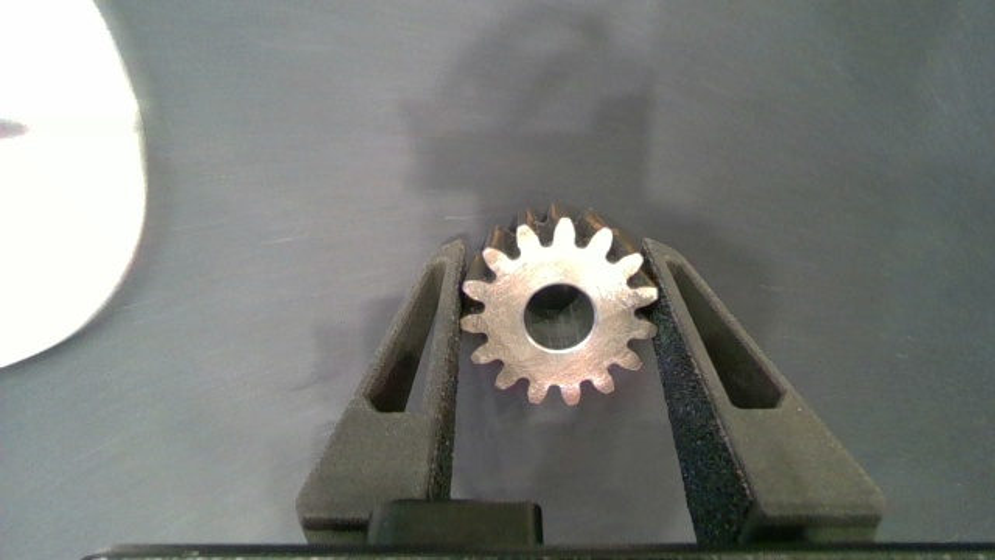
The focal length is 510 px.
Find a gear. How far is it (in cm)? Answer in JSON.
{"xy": [593, 296], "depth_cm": 10.9}
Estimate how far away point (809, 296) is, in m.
0.132
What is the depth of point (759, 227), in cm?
12.8
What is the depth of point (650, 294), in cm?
10.7
